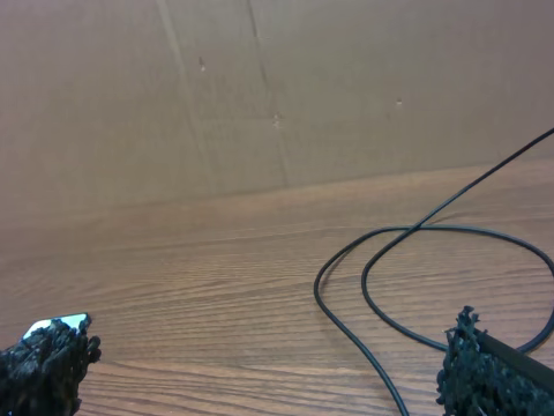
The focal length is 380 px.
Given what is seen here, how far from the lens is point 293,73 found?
1.878ft

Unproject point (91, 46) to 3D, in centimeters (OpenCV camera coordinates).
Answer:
(-31.3, -27.2, 62.1)

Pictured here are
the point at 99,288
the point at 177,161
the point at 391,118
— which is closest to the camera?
the point at 99,288

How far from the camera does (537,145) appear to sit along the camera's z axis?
0.548 metres

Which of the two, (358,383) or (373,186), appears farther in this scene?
(373,186)

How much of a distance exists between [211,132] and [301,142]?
157 mm

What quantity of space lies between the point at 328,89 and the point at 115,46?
35.8 centimetres

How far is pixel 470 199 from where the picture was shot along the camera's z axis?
494mm

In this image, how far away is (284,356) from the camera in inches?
12.95

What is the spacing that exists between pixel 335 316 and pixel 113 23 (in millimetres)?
563

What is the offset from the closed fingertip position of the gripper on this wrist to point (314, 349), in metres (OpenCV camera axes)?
(0.035, 0.090, 0.235)

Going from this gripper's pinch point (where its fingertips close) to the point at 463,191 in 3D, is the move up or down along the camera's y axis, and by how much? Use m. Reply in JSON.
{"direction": "up", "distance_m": 0.057}

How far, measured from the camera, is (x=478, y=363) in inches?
3.26

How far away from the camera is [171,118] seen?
2.132 feet

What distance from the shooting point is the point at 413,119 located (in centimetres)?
56.7

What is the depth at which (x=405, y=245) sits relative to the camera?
0.434 m

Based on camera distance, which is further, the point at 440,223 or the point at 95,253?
the point at 95,253

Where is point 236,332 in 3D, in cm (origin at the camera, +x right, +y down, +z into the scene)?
(-4.1, 12.3, 36.9)

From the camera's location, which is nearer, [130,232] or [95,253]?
[95,253]

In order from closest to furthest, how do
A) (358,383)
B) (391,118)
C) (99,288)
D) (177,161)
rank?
(358,383) < (99,288) < (391,118) < (177,161)

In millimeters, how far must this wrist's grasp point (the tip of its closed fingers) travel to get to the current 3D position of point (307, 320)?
279

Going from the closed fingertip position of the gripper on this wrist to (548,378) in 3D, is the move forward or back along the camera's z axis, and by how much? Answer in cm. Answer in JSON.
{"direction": "back", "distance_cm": 2.8}

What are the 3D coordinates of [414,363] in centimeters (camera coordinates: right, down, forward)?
(10.8, 12.2, 29.6)

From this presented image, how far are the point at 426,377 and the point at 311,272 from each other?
173mm

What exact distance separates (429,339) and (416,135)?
355 millimetres

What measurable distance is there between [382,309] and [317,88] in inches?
14.08

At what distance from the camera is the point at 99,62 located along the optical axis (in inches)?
24.83
